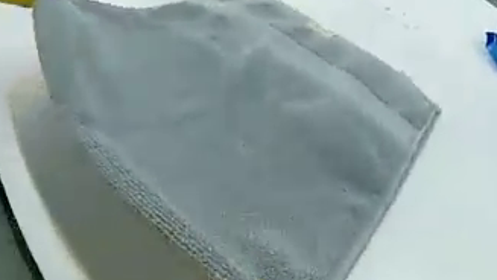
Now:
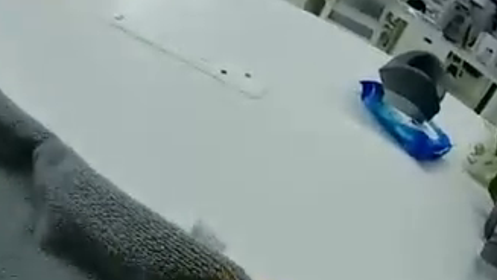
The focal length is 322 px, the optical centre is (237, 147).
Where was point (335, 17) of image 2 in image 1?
out of view
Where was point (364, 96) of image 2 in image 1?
[487, 44]
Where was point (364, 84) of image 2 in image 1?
[488, 34]
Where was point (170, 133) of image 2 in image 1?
[359, 39]
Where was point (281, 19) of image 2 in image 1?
out of view
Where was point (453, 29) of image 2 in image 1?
out of view
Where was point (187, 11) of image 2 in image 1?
out of view
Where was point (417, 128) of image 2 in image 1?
out of view
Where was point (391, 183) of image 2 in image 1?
out of view
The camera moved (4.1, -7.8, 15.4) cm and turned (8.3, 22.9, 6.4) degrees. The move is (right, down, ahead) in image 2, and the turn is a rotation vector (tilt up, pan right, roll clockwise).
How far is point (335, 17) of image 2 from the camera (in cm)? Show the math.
In image 1: out of view, so can't triangulate
Depth by eye: about 234.1 cm
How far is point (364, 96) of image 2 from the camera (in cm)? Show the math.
In image 1: (487, 44)
Lens distortion: too large to triangulate
Depth by eye: about 49.2 cm
